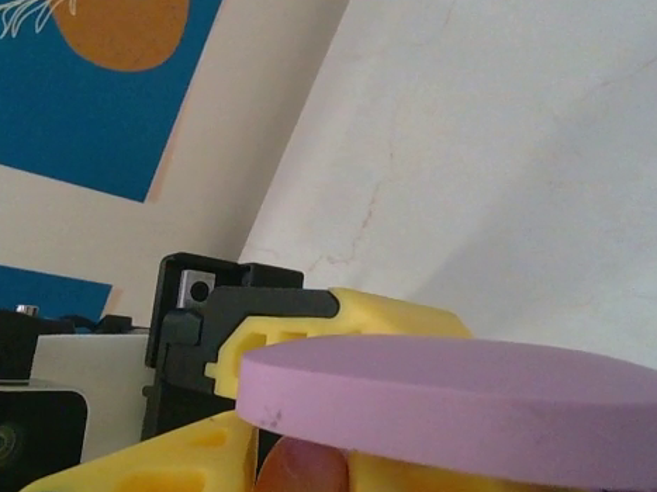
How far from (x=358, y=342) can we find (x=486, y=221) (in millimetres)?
391

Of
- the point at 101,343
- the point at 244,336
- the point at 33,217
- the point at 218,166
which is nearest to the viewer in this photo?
the point at 244,336

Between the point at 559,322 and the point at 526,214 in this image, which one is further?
the point at 526,214

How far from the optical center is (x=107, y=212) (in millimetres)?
684

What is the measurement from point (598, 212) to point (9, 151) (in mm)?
589

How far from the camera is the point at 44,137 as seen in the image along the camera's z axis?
2.000ft

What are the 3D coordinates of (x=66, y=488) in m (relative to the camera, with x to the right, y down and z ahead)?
(-0.031, 0.029, 0.063)

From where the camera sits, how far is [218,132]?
0.715 metres

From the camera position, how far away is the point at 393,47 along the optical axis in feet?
1.934

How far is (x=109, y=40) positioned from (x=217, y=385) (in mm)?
587

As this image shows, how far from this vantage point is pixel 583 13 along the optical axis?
1.398 feet

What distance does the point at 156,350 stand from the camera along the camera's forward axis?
0.154 meters

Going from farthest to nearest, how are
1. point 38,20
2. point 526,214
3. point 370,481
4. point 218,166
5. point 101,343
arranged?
point 218,166, point 38,20, point 526,214, point 101,343, point 370,481

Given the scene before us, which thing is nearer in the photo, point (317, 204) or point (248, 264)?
point (248, 264)

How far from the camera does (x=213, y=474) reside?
0.068 m

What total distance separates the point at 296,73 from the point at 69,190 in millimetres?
328

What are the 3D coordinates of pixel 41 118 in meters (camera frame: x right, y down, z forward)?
(-0.324, -0.144, 0.600)

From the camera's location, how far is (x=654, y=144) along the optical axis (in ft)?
1.201

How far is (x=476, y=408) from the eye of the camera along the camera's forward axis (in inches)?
2.17

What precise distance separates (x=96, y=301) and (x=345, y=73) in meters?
0.441

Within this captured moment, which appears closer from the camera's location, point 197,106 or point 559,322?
point 559,322

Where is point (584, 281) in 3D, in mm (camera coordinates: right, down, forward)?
(171, 24, 381)

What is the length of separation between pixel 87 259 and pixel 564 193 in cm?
56.4
